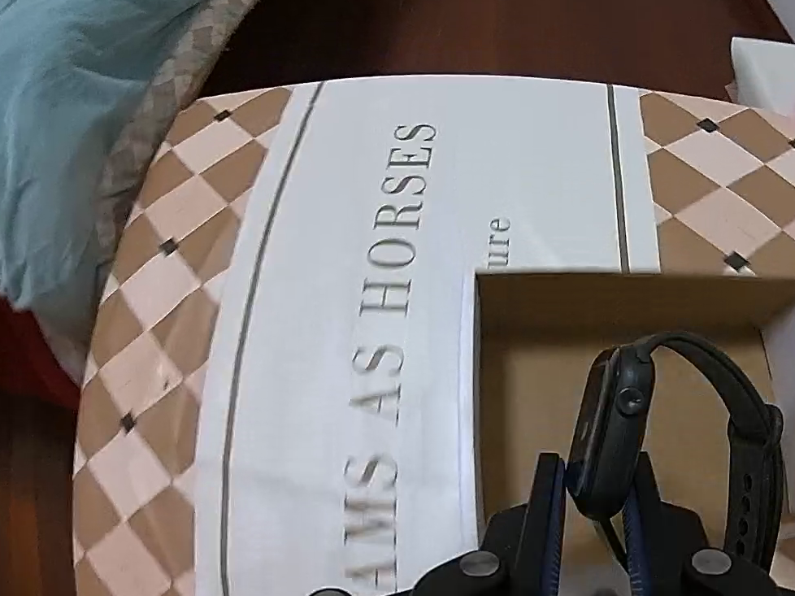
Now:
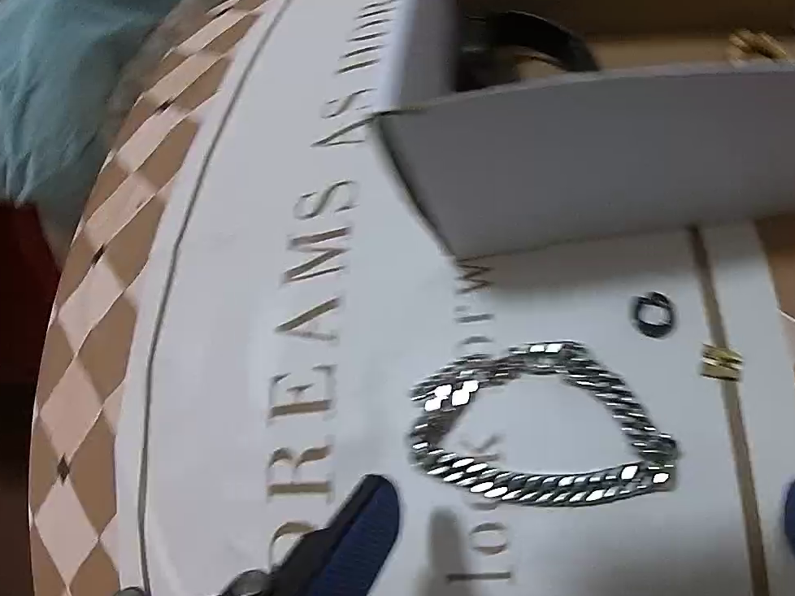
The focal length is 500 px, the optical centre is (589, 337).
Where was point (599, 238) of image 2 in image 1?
[578, 547]
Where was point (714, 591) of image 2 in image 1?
out of view
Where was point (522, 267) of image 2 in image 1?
hidden
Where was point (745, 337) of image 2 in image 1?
out of view
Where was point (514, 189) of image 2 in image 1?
hidden
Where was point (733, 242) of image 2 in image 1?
hidden
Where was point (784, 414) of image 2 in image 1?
out of view
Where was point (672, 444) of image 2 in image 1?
out of view
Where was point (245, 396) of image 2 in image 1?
out of view
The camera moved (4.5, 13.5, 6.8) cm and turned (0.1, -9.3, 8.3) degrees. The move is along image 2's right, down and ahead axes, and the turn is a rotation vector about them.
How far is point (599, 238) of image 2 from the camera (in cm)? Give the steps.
Match in image 1: (578, 547)
Lens distortion: too large to triangulate
Estimated depth ≈ 16.3 cm
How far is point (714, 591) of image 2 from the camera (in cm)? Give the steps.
Match in image 1: out of view, so can't triangulate
Estimated depth ≈ 12.3 cm
